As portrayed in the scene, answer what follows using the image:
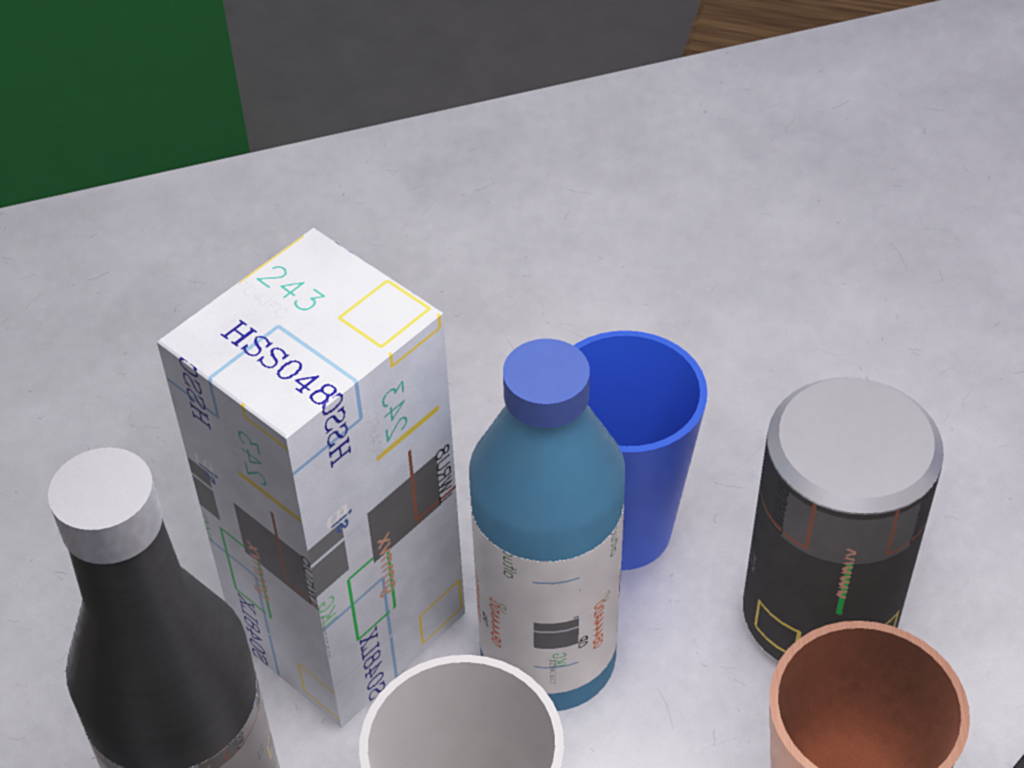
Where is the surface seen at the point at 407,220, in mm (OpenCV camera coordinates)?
(-55, -86, 900)

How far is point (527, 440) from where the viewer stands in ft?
1.958

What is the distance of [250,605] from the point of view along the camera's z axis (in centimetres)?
69.0

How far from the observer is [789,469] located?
63.4cm

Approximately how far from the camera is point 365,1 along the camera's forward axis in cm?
237.3

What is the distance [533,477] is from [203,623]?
128 mm

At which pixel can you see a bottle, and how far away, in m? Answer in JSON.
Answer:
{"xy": [150, 632], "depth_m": 0.527}

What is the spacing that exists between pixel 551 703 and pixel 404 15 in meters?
1.850

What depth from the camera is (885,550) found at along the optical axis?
2.114 ft

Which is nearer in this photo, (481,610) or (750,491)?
(481,610)

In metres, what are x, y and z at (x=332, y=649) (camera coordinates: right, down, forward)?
(-0.069, 0.103, 0.660)

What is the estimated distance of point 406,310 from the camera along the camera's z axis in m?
0.595

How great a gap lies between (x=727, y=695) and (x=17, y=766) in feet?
0.960

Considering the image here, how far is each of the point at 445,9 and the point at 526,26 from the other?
0.119 meters

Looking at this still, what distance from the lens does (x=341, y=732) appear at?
0.702 meters

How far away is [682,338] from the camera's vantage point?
2.760 feet

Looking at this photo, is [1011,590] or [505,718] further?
[1011,590]

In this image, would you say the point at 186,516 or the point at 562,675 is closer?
the point at 562,675
